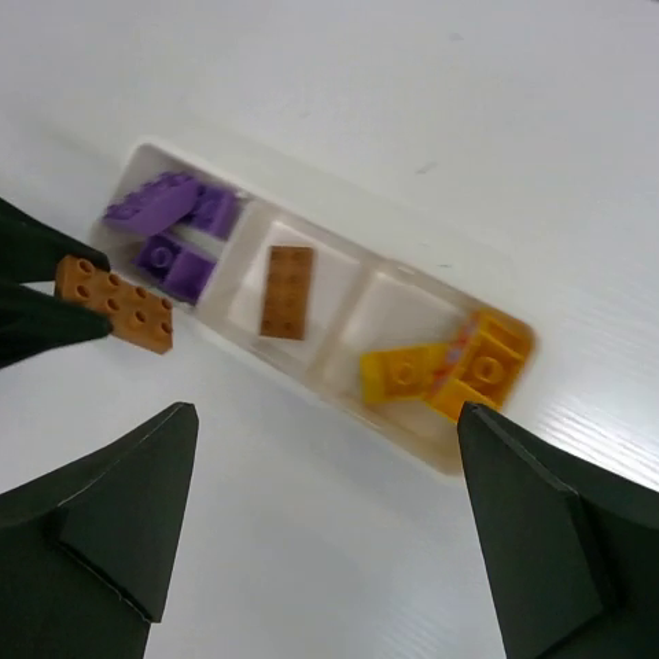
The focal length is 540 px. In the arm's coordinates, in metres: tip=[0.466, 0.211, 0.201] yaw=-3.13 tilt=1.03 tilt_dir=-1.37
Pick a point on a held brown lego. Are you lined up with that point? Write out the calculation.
Held brown lego: at (116, 304)
Going straight down, the gripper lands at: (426, 414)
Gap right in the picture ~ -0.137 m
Gap up in the picture ~ 0.056 m
Picture right, in the arm's axes = (cos(yaw), sin(yaw)) = (cos(-3.13), sin(-3.13)) = (-1.000, -0.012)
Picture up, in the arm's axes = (-sin(yaw), cos(yaw)) = (0.012, -1.000)
Move = gap right * picture right + gap up * picture up = -0.137 * (-1.000, -0.012) + 0.056 * (0.012, -1.000) = (0.138, -0.054) m
Target = tip + move = (0.466, 0.211) + (0.138, -0.054) = (0.604, 0.157) m
Length of the move = sqrt(0.138**2 + (-0.054)**2) = 0.148 m
Lined up (within 0.02 m)? 0.148 >= 0.02, so no
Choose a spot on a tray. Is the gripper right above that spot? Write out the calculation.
Tray: at (342, 309)
Going straight down, the gripper lands at: (426, 414)
Gap right in the picture ~ -0.054 m
Gap up in the picture ~ 0.071 m
Picture right, in the arm's axes = (cos(yaw), sin(yaw)) = (cos(-3.13), sin(-3.13)) = (-1.000, -0.012)
Picture up, in the arm's axes = (-sin(yaw), cos(yaw)) = (0.012, -1.000)
Move = gap right * picture right + gap up * picture up = -0.054 * (-1.000, -0.012) + 0.071 * (0.012, -1.000) = (0.055, -0.070) m
Target = tip + move = (0.466, 0.211) + (0.055, -0.070) = (0.521, 0.141) m
Length of the move = sqrt(0.055**2 + (-0.070)**2) = 0.089 m
Lined up (within 0.02 m)? 0.089 >= 0.02, so no
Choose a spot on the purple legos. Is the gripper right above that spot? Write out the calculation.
Purple legos: at (175, 227)
Going straight down, the gripper lands at: (426, 414)
Gap right in the picture ~ -0.174 m
Gap up in the picture ~ 0.135 m
Picture right, in the arm's axes = (cos(yaw), sin(yaw)) = (cos(-3.13), sin(-3.13)) = (-1.000, -0.012)
Picture up, in the arm's axes = (-sin(yaw), cos(yaw)) = (0.012, -1.000)
Move = gap right * picture right + gap up * picture up = -0.174 * (-1.000, -0.012) + 0.135 * (0.012, -1.000) = (0.176, -0.133) m
Target = tip + move = (0.466, 0.211) + (0.176, -0.133) = (0.642, 0.078) m
Length of the move = sqrt(0.176**2 + (-0.133)**2) = 0.221 m
Lined up (within 0.02 m)? 0.221 >= 0.02, so no
